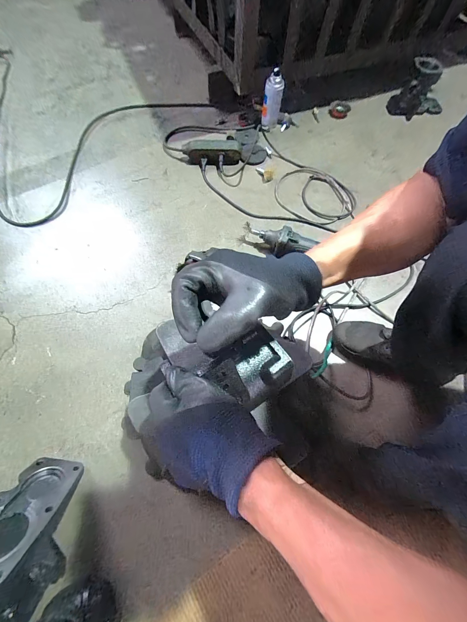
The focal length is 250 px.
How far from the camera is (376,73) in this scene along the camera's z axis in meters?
0.972

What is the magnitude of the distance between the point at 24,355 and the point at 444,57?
1.799 meters

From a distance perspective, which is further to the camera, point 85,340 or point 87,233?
point 87,233

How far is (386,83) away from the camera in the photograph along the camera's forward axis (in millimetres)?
1000

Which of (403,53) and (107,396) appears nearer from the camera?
(107,396)

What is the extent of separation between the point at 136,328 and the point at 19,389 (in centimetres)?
26.6

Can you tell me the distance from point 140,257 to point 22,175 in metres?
0.514

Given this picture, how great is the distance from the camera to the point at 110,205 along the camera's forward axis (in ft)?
2.457

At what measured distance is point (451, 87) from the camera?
1.121 m

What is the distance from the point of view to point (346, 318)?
0.642 metres

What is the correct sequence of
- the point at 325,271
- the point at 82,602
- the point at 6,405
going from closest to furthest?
the point at 325,271, the point at 82,602, the point at 6,405

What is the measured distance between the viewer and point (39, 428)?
51.8 cm

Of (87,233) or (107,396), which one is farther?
(87,233)

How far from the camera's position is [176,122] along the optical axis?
909 millimetres

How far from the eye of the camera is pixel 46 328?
60.2cm

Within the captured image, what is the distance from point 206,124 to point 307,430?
103.0 cm

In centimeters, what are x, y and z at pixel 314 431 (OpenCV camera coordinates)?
(17.2, 25.7, 54.1)

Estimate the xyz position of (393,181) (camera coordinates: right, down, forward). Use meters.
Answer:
(0.523, -0.422, 0.831)

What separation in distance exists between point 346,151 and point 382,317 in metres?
0.613

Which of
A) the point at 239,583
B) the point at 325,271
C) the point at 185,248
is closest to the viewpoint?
the point at 325,271

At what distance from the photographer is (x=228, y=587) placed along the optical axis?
16.85 inches

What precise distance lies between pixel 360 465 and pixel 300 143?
0.979m

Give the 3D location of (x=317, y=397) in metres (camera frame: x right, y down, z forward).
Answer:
(0.191, 0.199, 0.582)
